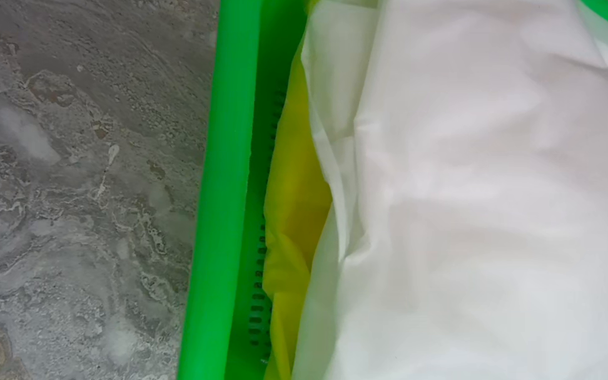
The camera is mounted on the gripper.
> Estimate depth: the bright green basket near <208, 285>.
152 mm
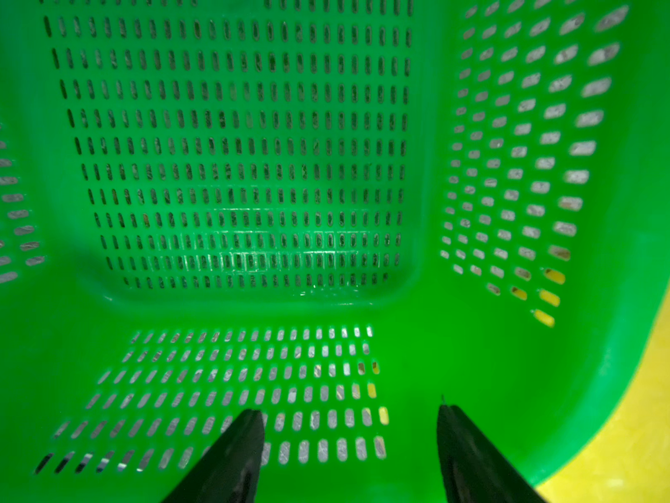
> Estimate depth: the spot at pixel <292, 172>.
193 mm
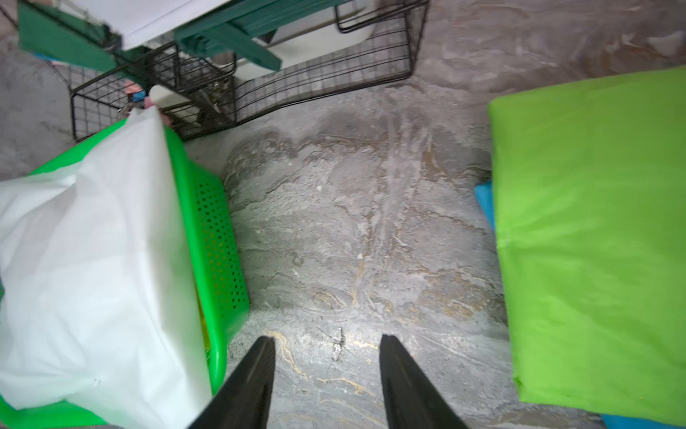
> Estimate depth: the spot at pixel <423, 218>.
251 mm
